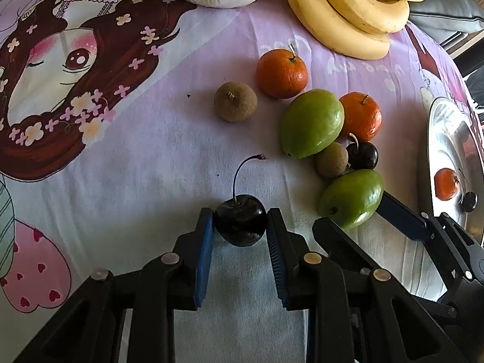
- If the small brown fruit at x=235, y=101 tows the green mango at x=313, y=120 behind it, which way is the pair heading in the image, left or right?
- left
- To line the small brown fruit at x=235, y=101 up horizontally with the green mango in the image, which way should it slide, left or right?
- right
